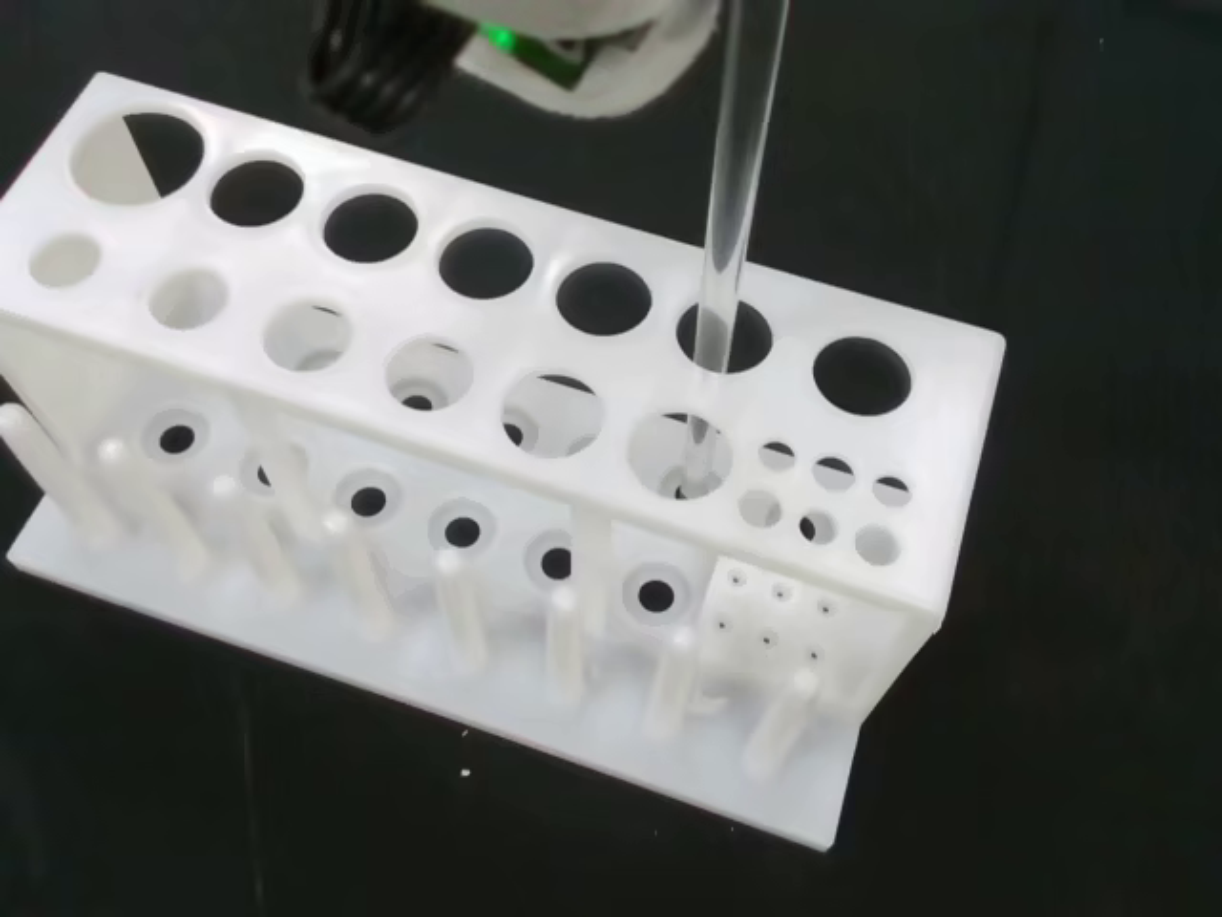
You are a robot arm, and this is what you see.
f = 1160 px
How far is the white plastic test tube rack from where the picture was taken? 24.1 cm
